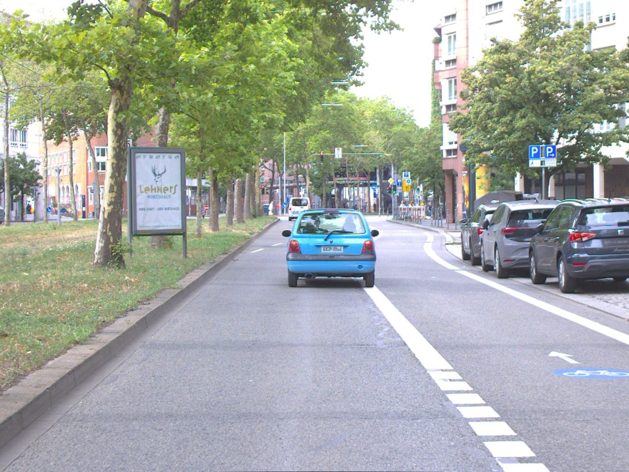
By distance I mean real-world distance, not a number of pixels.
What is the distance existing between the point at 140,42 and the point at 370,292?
5.63 metres

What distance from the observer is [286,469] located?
7666mm

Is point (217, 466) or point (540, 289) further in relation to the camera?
point (540, 289)

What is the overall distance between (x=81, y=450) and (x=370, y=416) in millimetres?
2273

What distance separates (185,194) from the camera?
30487 millimetres

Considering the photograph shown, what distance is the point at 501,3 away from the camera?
7788 centimetres

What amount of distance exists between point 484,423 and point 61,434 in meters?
2.85

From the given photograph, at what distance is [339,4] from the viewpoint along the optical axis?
119 ft

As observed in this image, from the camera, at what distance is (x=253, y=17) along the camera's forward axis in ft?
123

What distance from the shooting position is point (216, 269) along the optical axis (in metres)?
26.6

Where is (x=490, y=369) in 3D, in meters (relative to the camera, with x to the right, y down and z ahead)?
(1.60, 1.21, 12.23)

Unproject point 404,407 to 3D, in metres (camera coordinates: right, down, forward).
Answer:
(0.67, 1.26, 9.98)

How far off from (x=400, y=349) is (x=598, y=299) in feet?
25.5

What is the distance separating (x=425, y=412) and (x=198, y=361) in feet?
11.5

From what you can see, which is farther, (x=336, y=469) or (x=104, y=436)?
(x=104, y=436)

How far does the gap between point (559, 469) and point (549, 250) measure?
16732mm

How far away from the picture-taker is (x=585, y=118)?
4641 cm

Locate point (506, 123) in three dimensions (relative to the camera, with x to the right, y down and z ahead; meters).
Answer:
(6.84, -3.97, 47.93)

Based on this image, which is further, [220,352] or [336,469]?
[220,352]

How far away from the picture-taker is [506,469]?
7.60m

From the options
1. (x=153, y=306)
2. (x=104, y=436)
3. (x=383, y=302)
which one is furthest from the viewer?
(x=383, y=302)

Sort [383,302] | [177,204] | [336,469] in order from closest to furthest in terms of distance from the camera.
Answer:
[336,469], [383,302], [177,204]

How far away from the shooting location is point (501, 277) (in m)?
27.4
